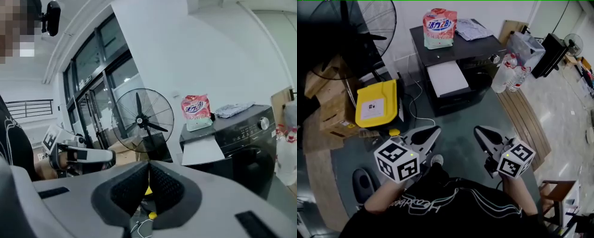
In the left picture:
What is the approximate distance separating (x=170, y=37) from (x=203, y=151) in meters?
1.606

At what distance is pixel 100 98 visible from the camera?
235.5 centimetres

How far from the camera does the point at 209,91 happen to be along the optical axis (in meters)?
1.016

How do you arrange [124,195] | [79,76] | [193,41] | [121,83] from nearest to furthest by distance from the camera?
1. [124,195]
2. [193,41]
3. [121,83]
4. [79,76]

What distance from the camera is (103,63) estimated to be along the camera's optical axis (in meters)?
2.046

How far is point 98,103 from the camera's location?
2.404 meters

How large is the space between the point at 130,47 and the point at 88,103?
6.754 feet

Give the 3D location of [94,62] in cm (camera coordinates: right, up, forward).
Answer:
(-173.7, 181.1, 237.6)

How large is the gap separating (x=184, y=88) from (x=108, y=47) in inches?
101.19

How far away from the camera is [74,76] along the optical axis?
9.563 ft

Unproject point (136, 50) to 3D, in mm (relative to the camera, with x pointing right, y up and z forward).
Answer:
(-200, 1188, 1360)

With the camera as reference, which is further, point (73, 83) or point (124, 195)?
point (73, 83)

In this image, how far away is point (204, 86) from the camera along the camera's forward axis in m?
1.036

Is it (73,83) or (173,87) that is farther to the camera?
(73,83)

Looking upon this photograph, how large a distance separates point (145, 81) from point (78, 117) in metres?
3.249

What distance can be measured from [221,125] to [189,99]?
12.05 inches

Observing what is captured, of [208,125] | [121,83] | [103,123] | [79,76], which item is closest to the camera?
[208,125]

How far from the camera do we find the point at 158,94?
106.0 centimetres

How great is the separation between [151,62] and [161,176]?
152.9 cm

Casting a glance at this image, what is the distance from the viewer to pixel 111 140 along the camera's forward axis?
2308 millimetres

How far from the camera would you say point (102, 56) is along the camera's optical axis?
214.6cm

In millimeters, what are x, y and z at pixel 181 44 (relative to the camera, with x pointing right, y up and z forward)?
(484, 1084, 1065)

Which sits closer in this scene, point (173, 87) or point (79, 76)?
point (173, 87)
